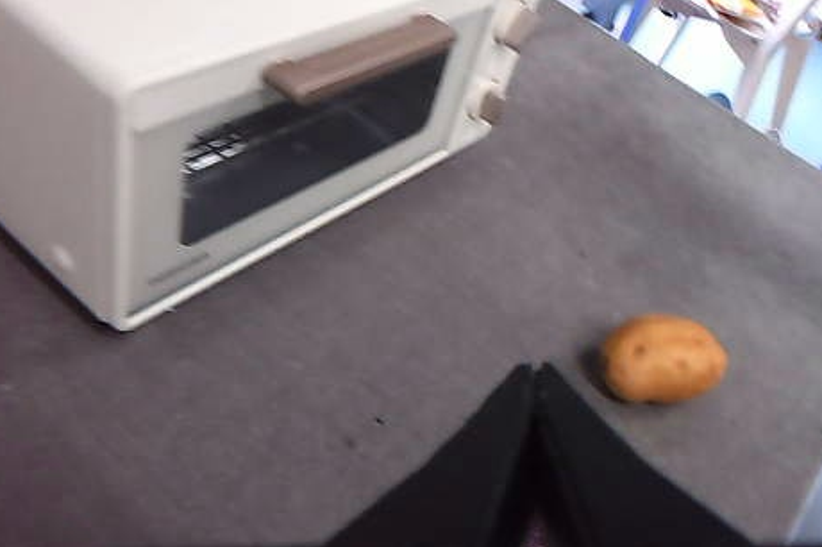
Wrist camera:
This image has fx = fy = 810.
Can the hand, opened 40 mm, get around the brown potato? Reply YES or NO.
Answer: NO
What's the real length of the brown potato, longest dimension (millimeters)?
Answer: 91 mm
